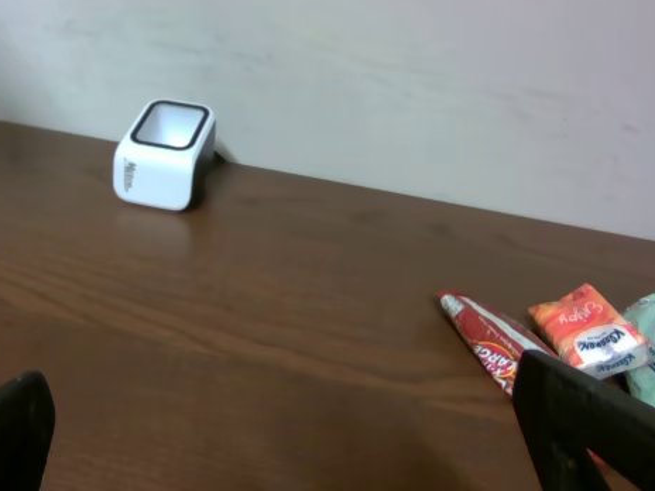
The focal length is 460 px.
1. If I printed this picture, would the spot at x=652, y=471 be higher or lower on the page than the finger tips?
lower
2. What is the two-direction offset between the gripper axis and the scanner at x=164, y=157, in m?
left: 0.114 meters; down: 0.053 meters
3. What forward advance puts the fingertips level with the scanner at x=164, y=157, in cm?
about 39.6 centimeters
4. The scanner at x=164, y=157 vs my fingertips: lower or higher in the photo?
higher
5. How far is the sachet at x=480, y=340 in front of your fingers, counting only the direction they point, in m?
about 0.212 meters
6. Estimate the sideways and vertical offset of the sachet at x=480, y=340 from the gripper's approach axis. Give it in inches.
right: 6.2 inches; down: 5.8 inches
